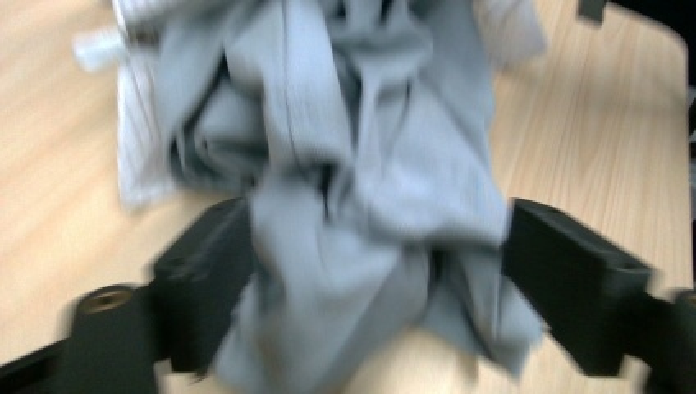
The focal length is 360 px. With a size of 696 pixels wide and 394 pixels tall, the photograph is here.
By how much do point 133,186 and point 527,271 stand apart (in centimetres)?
15.5

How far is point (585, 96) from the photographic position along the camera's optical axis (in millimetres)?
226

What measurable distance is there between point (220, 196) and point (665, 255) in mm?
222

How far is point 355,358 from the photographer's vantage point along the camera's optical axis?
0.407ft

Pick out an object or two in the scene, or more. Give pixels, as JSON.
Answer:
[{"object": "grey cloth", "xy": [361, 164]}]

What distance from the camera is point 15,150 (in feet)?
0.505

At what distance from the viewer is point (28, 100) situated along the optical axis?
16.6cm

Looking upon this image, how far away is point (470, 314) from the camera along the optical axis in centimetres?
14.0

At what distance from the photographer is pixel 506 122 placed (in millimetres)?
206

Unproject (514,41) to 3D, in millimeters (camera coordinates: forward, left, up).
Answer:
(236, -111, 104)

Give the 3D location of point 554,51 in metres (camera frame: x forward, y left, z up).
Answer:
(0.242, -0.141, 0.100)

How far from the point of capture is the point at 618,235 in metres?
0.181

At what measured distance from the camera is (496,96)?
21.4cm

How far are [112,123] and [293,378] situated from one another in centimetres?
14.2

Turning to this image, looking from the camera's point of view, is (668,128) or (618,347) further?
(668,128)

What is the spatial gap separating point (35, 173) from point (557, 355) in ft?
0.770

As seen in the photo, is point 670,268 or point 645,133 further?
point 645,133

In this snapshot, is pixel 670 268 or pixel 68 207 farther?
pixel 670 268
